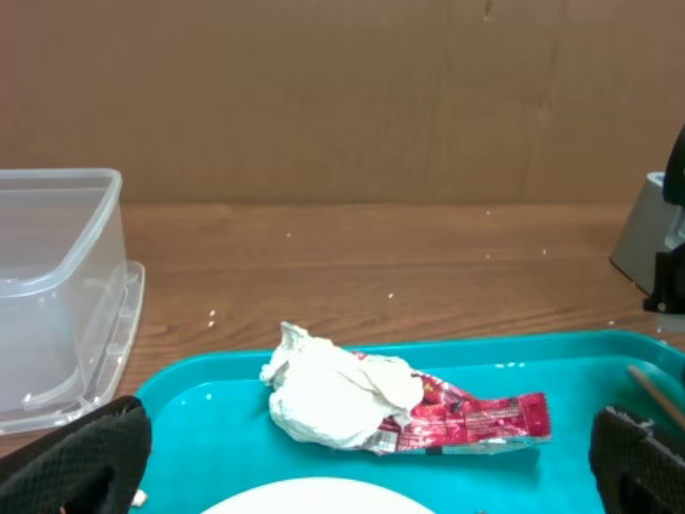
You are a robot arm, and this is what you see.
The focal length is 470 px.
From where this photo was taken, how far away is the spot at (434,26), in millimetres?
526 millimetres

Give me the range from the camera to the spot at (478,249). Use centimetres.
52.3 centimetres

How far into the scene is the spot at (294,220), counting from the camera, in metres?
0.571 metres

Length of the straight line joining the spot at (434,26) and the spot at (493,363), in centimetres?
38.8 centimetres

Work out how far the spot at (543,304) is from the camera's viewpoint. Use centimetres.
43.3 centimetres

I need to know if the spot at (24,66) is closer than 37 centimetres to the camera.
no

